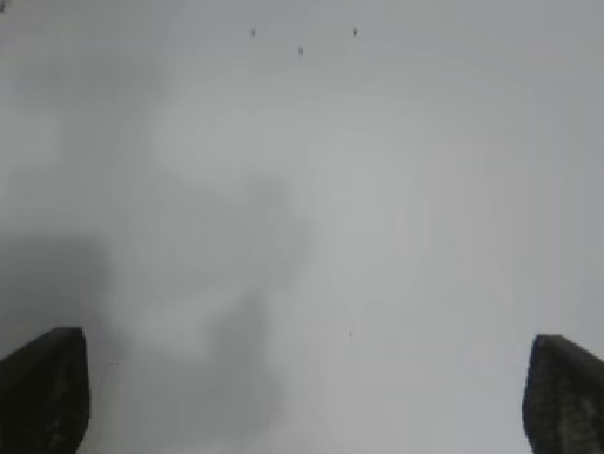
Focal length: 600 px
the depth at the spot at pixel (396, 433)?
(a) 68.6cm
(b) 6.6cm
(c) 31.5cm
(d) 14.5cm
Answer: (c) 31.5cm
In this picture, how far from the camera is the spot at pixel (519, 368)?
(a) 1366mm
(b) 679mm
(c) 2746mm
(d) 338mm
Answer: (d) 338mm
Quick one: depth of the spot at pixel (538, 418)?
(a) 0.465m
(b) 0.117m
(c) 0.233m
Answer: (b) 0.117m
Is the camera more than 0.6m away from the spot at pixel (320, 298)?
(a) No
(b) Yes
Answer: (a) No
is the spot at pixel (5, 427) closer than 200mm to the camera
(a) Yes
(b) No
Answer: (a) Yes
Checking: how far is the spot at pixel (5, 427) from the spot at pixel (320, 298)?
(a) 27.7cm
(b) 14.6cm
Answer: (a) 27.7cm
